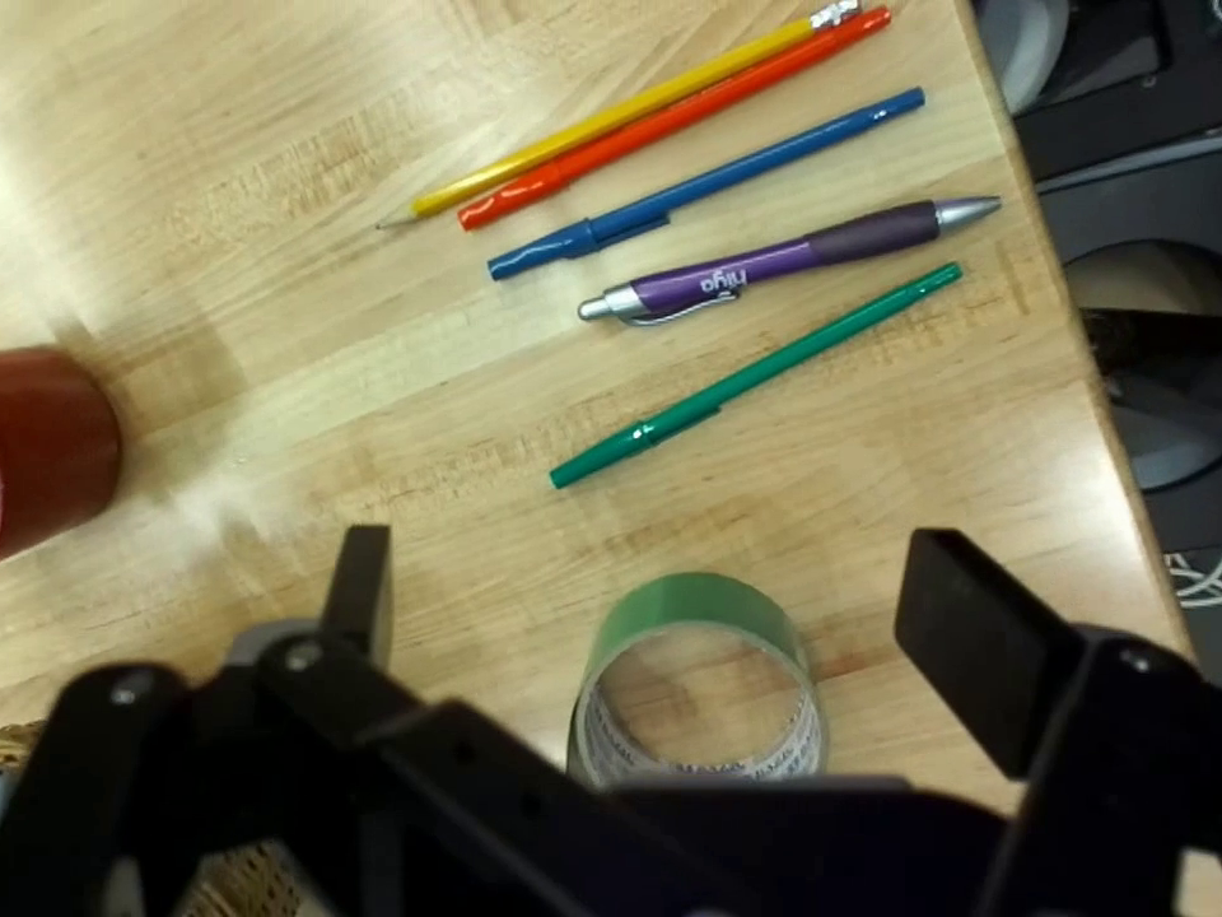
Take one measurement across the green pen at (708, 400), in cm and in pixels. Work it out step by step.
True span: about 15.4 cm
Edges: (552, 482), (961, 270)
Span in the image = sqrt((961 - 552)^2 + (482 - 270)^2) = 461 px
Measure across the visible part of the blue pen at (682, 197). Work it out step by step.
True span: about 15.0 cm
Edges: (491, 274), (923, 102)
Span in the image = sqrt((923 - 491)^2 + (274 - 102)^2) = 465 px
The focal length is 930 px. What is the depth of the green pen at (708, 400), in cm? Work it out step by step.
Distance = focal length * true span / span in the image = 930 * 15.4 / 461 = 31.1 cm
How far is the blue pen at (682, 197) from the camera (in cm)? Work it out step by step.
Distance = focal length * true span / span in the image = 930 * 15.0 / 465 = 30.0 cm
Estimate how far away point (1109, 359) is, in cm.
93.4
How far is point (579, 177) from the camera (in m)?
0.331
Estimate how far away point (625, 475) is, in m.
0.349
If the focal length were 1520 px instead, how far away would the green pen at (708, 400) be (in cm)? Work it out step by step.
Distance = focal length * true span / span in the image = 1520 * 15.4 / 461 = 50.8 cm
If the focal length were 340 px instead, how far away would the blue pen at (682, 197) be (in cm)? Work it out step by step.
Distance = focal length * true span / span in the image = 340 * 15.0 / 465 = 11.0 cm
